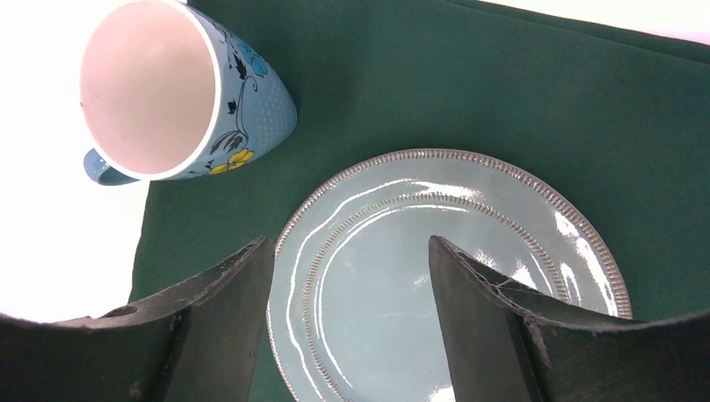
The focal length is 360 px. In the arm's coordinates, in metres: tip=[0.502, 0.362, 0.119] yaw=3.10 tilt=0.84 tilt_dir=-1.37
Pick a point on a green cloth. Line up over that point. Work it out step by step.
Green cloth: at (573, 98)
Where the gripper would land: (386, 217)
Offset right in the image ~ 0.106 m
Offset up in the image ~ 0.071 m
Image right, in the arm's axes = (cos(yaw), sin(yaw)) = (cos(3.10), sin(3.10)) = (-0.999, 0.042)
Image up, in the arm's axes = (-sin(yaw), cos(yaw)) = (-0.042, -0.999)
Move = offset right * image right + offset up * image up = 0.106 * (-0.999, 0.042) + 0.071 * (-0.042, -0.999) = (-0.109, -0.066) m
Target = tip + move = (0.502, 0.362) + (-0.109, -0.066) = (0.393, 0.296) m
Length of the move = sqrt((-0.109)**2 + (-0.066)**2) = 0.127 m
Lined up before the move (within 0.02 m)? 0.127 >= 0.02, so no
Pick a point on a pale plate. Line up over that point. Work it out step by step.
Pale plate: at (353, 322)
Where the gripper would land: (386, 217)
Offset right in the image ~ -0.024 m
Offset up in the image ~ -0.074 m
Image right, in the arm's axes = (cos(yaw), sin(yaw)) = (cos(3.10), sin(3.10)) = (-0.999, 0.042)
Image up, in the arm's axes = (-sin(yaw), cos(yaw)) = (-0.042, -0.999)
Move = offset right * image right + offset up * image up = -0.024 * (-0.999, 0.042) + (-0.074) * (-0.042, -0.999) = (0.027, 0.073) m
Target = tip + move = (0.502, 0.362) + (0.027, 0.073) = (0.529, 0.435) m
Length of the move = sqrt(0.027**2 + 0.073**2) = 0.078 m
Lined up before the move (within 0.02 m)? 0.078 >= 0.02, so no
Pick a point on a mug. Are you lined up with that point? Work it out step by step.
Mug: at (188, 106)
Where the gripper would land: (386, 217)
Offset right in the image ~ -0.119 m
Offset up in the image ~ 0.071 m
Image right, in the arm's axes = (cos(yaw), sin(yaw)) = (cos(3.10), sin(3.10)) = (-0.999, 0.042)
Image up, in the arm's axes = (-sin(yaw), cos(yaw)) = (-0.042, -0.999)
Move = offset right * image right + offset up * image up = -0.119 * (-0.999, 0.042) + 0.071 * (-0.042, -0.999) = (0.116, -0.076) m
Target = tip + move = (0.502, 0.362) + (0.116, -0.076) = (0.618, 0.286) m
Length of the move = sqrt(0.116**2 + (-0.076)**2) = 0.139 m
Lined up (within 0.02 m)? 0.139 >= 0.02, so no
